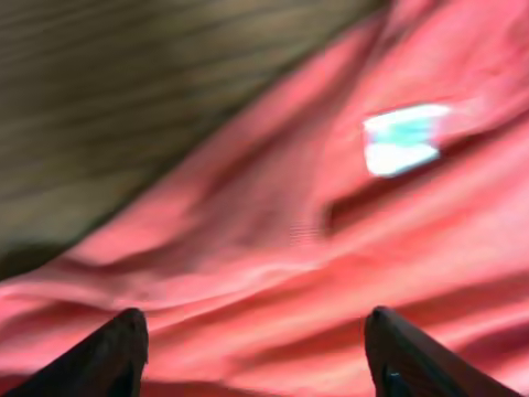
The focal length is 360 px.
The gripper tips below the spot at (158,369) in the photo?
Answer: no
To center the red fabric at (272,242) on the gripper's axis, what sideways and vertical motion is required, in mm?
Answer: right: 9 millimetres and down: 28 millimetres
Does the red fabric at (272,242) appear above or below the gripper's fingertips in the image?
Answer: above
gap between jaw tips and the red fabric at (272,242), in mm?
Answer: 90 millimetres
